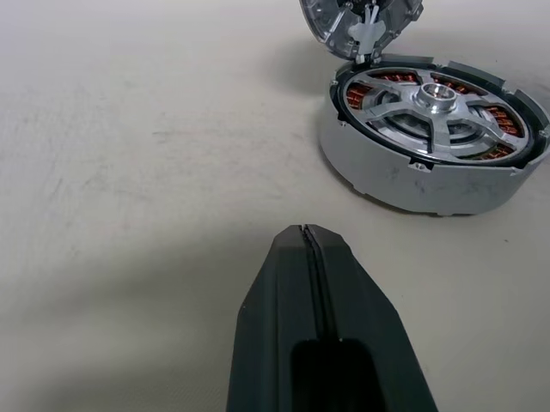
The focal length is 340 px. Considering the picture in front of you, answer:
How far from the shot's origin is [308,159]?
158mm

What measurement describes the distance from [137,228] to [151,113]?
79 mm

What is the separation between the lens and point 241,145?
163mm

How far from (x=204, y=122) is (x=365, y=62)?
0.286 feet

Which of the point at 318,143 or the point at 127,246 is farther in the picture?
the point at 318,143

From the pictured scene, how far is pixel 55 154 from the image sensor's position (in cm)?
15.4

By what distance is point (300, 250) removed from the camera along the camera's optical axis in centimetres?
7.8

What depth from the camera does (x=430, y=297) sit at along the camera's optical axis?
0.369ft

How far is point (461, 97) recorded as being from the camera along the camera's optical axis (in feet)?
0.50

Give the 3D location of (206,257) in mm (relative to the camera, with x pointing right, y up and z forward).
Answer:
(-24, -17, 120)

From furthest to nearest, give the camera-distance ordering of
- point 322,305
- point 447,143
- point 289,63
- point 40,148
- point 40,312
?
1. point 289,63
2. point 40,148
3. point 447,143
4. point 40,312
5. point 322,305

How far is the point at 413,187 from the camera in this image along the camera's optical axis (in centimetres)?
12.7

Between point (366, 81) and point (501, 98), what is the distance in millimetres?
64

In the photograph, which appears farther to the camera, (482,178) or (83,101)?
(83,101)

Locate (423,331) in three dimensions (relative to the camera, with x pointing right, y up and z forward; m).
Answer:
(0.046, -0.039, 0.104)

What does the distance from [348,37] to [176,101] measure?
0.318ft

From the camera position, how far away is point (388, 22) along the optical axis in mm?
162

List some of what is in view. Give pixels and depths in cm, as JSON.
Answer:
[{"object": "motor housing", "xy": [404, 184], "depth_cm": 12.8}, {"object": "lid", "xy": [361, 21], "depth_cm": 16.4}, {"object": "spoked rotor", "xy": [434, 96], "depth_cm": 14.4}]
